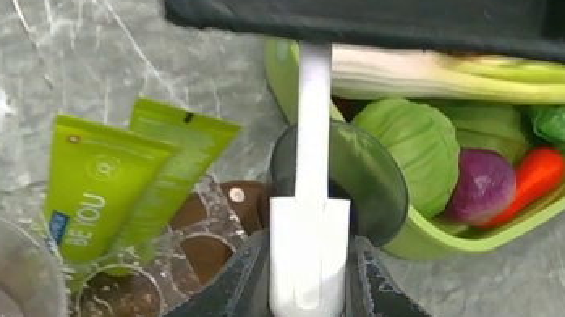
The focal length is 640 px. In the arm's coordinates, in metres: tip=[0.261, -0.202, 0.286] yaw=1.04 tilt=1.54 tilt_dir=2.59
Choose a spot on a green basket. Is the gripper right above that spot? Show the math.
Green basket: pixel (426, 238)
Going straight down, the gripper lands at: (314, 249)
Gap right in the picture ≈ 0.173 m
Gap up in the picture ≈ 0.156 m
Picture right, in the arm's axes = (cos(yaw), sin(yaw)) = (cos(1.04), sin(1.04)) = (0.506, 0.862)
Picture up, in the arm's axes = (-sin(yaw), cos(yaw)) = (-0.862, 0.506)
Move = gap right · picture right + gap up · picture up = 0.173 · (0.506, 0.862) + 0.156 · (-0.862, 0.506) = (-0.047, 0.228) m
Target = tip + move = (0.261, -0.202) + (-0.047, 0.228) = (0.214, 0.026) m
Length of the move = √((-0.047)² + 0.228²) = 0.233 m
Lined up (within 0.02 m)? 0.233 ≥ 0.02, so no
